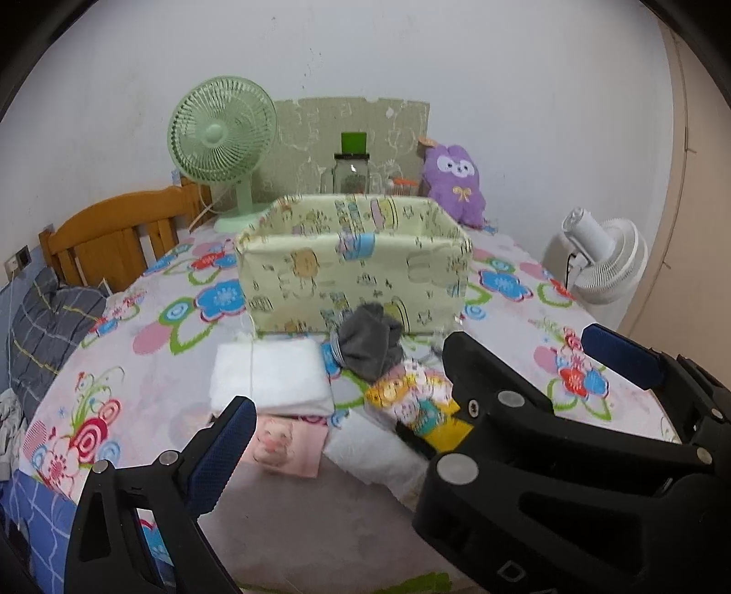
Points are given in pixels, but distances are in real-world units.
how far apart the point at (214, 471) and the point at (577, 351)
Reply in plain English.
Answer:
Best guess: 0.33 metres.
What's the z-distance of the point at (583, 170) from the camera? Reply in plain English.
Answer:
That's 0.59 metres.
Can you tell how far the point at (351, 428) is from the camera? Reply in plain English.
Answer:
Looks like 0.17 metres.
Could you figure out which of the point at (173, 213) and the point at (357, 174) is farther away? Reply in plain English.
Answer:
That's the point at (173, 213).
